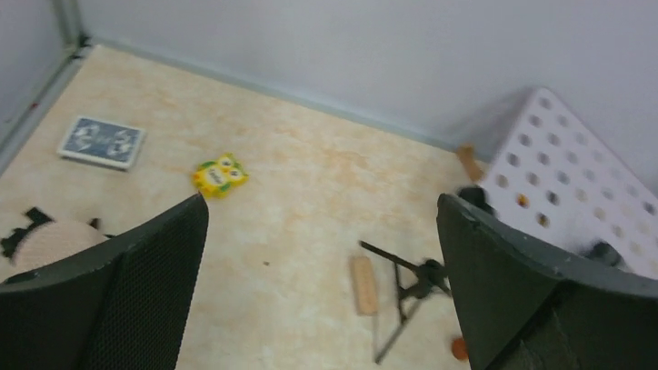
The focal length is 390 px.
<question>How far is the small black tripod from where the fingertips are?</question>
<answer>About 36.8 cm straight-line.</answer>
